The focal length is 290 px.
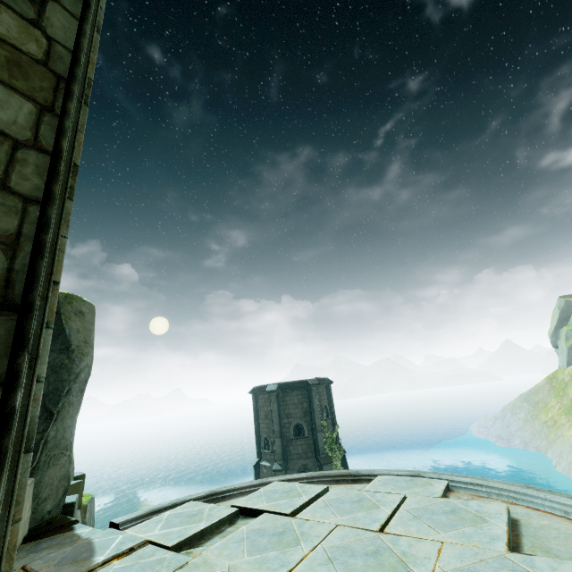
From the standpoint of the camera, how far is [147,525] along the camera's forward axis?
3246mm

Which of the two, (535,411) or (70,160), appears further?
(535,411)

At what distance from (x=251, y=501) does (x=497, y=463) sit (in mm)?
65332

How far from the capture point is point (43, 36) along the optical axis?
2842 mm

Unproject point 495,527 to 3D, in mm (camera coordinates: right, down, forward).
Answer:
(1719, 1983, 2346)

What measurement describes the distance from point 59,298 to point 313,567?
4.49m

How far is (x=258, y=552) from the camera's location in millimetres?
2414

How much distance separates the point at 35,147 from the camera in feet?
8.16

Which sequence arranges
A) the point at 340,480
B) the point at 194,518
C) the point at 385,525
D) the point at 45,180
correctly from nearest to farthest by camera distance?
the point at 45,180
the point at 385,525
the point at 194,518
the point at 340,480

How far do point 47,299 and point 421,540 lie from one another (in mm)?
3595

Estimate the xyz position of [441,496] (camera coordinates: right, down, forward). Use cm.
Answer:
(172, 232, 315)

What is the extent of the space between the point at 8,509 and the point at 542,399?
248ft

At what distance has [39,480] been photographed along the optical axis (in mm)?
3490

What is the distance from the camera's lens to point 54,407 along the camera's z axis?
368 centimetres

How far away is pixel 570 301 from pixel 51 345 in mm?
82174

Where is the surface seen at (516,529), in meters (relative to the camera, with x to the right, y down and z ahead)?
(1.96, 2.07, 2.44)

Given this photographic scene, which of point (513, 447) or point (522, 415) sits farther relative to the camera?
point (522, 415)

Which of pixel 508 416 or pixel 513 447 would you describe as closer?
pixel 513 447

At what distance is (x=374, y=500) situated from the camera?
3.18m

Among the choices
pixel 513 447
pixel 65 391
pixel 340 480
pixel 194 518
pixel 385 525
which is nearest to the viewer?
pixel 385 525

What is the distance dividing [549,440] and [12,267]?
6792 cm

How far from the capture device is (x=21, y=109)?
8.18 feet

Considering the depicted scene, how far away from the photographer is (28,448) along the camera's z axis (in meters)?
2.02
